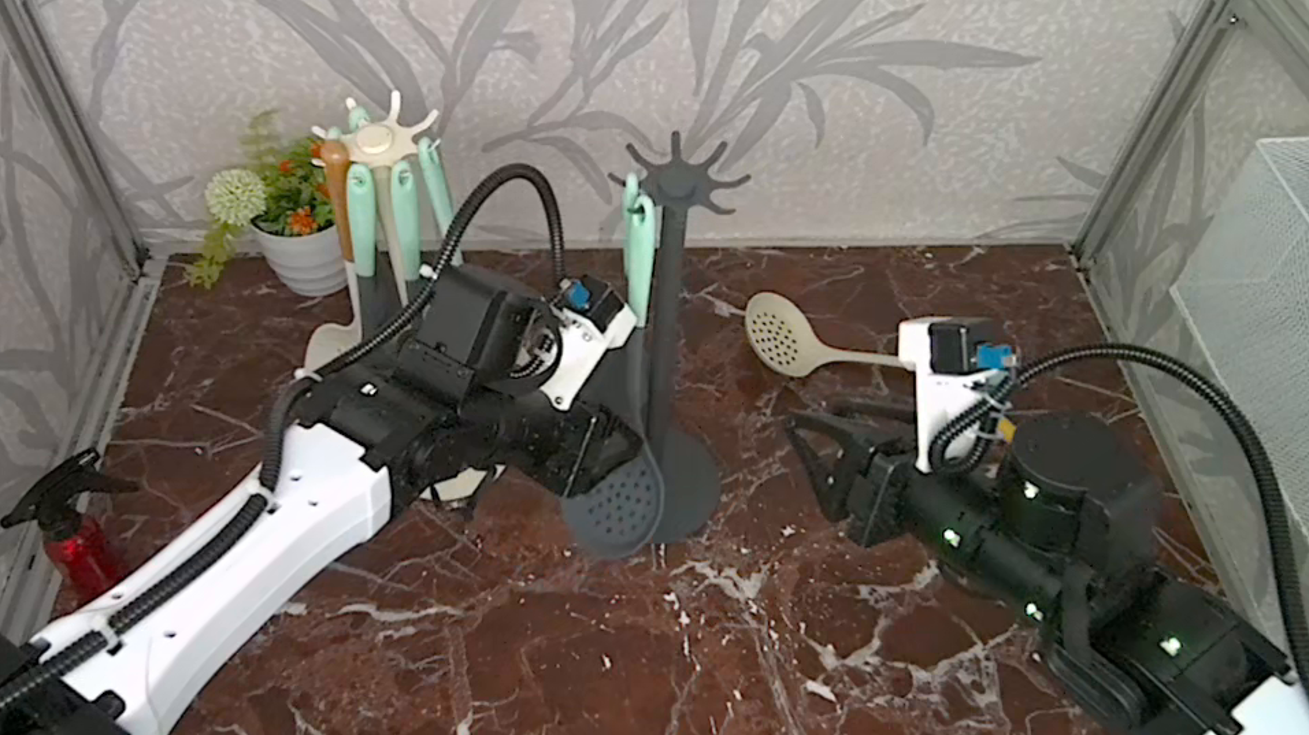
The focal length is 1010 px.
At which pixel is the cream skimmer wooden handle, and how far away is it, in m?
(337, 153), 0.727 m
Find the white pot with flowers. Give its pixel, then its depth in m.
(295, 242), 1.097 m
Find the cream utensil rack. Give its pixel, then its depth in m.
(385, 143), 0.743 m
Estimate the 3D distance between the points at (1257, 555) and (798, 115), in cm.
64.1
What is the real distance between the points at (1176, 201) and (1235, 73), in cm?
15.8
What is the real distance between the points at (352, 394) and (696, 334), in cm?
63.3
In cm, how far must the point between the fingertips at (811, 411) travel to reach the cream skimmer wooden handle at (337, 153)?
38.3
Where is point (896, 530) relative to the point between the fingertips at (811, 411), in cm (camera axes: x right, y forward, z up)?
3.8, -6.6, -7.0
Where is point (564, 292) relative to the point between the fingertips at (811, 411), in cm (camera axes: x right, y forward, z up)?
-17.2, -1.4, 8.2
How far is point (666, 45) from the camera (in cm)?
106.2
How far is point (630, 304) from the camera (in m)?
0.733
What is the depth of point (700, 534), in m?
0.982
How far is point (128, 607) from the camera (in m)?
0.460
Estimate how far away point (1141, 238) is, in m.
1.183
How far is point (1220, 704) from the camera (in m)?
0.486
